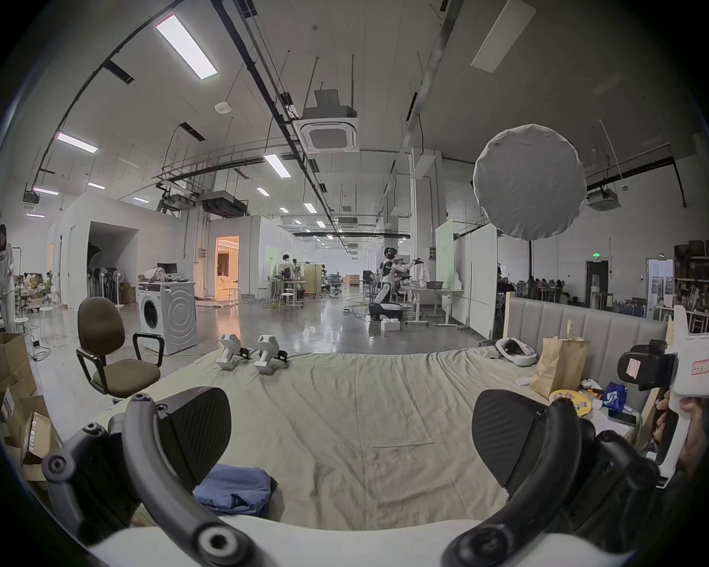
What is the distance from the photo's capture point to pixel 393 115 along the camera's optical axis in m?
4.526

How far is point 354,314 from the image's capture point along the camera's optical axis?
519.8cm

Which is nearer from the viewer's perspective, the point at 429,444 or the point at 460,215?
the point at 429,444

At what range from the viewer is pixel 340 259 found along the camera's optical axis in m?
7.705

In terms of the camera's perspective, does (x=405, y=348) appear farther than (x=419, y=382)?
Yes

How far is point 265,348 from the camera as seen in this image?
39.76 inches

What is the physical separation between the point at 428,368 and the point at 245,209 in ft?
26.153

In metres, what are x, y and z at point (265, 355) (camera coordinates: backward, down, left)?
(-0.989, 0.356, 0.442)

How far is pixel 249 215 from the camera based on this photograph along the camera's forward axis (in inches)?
276.92

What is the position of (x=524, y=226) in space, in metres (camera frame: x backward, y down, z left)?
(-1.203, -0.408, -1.207)

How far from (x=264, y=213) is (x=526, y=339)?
8443mm

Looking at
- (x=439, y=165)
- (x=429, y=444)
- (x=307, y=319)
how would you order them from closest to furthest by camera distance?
(x=429, y=444) → (x=307, y=319) → (x=439, y=165)

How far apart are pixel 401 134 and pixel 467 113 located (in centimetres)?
206.4

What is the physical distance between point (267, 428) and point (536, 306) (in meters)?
1.463

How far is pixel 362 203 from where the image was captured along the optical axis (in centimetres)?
796.7

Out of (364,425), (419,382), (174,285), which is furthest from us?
(174,285)

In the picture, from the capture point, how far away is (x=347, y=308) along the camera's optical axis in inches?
227.59

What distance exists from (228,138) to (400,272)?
6296mm

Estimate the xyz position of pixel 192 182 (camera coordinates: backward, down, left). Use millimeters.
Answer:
(-5656, -3510, 5588)

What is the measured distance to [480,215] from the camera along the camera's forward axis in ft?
20.612

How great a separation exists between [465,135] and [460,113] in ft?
3.230

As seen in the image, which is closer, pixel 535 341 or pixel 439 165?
pixel 535 341

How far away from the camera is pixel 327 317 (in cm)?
480.4
